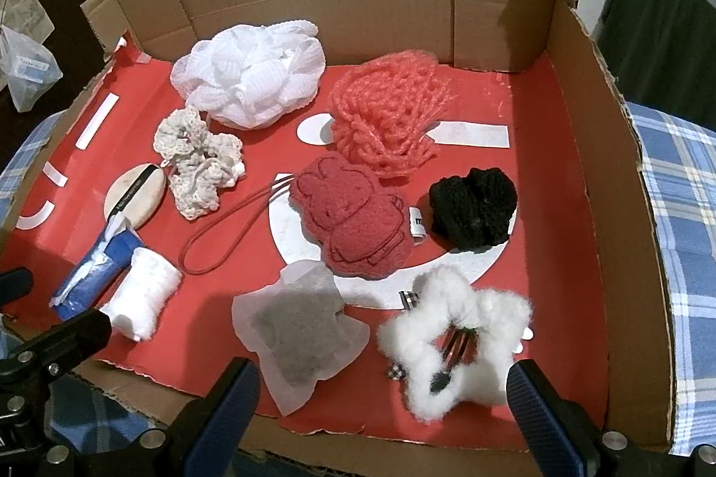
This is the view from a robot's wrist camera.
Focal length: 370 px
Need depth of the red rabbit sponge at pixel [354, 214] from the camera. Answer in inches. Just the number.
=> 6.2
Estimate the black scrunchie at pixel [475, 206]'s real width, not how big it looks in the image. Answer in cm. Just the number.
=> 3.8
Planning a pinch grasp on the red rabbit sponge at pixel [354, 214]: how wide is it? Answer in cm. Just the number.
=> 4.3
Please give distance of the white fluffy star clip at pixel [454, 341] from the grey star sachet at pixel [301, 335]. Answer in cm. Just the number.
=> 6.4
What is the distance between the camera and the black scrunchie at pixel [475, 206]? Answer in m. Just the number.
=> 0.158
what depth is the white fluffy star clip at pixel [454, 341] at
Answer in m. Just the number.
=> 0.147
